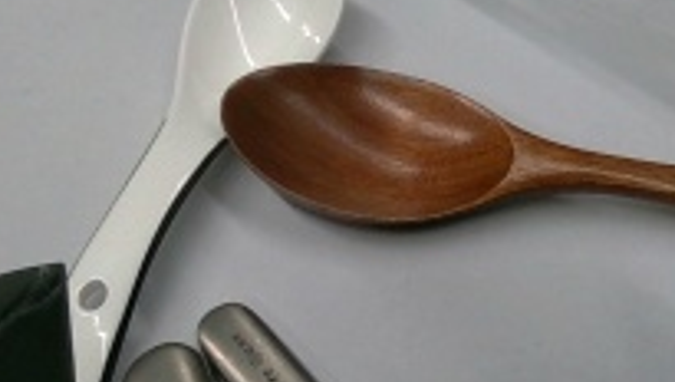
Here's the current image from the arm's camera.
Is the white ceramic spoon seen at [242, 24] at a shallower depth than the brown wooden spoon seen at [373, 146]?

no

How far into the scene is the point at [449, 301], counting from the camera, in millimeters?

145 millimeters

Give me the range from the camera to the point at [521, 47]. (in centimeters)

19.6 centimeters

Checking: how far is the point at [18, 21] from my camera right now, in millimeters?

225 millimeters

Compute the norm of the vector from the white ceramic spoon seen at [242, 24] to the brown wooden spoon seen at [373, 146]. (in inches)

2.1 inches

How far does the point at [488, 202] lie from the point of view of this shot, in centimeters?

15.1 centimeters

